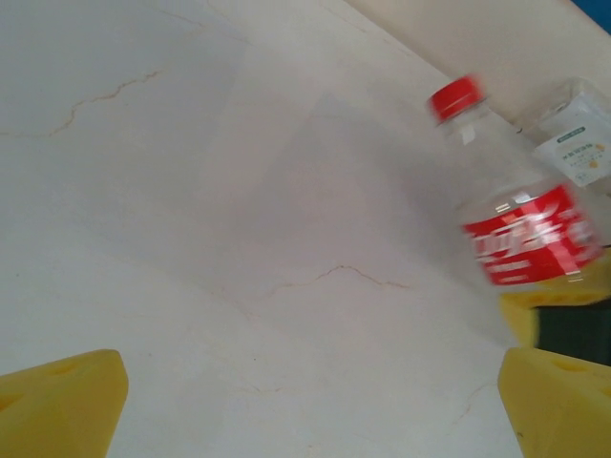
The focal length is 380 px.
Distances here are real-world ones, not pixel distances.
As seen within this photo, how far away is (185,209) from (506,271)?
0.711 feet

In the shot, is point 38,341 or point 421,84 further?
point 421,84

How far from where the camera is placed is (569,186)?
48.3 cm

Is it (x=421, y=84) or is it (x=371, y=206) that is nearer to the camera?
(x=371, y=206)

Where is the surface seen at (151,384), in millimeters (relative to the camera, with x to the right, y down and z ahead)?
(-91, 92, 220)

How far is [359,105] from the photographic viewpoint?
0.37 meters

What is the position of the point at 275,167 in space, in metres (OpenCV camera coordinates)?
(-0.025, -0.050, 0.306)

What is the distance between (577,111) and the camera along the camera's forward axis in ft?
1.31

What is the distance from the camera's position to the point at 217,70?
0.31 metres

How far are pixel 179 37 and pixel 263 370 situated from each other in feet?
0.89

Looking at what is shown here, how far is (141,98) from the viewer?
0.910 feet

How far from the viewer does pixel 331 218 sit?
0.31m

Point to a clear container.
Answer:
(573, 134)

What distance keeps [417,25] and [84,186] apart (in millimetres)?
381

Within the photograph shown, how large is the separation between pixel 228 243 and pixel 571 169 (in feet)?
1.39

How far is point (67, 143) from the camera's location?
0.804ft

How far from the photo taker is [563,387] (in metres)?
0.07
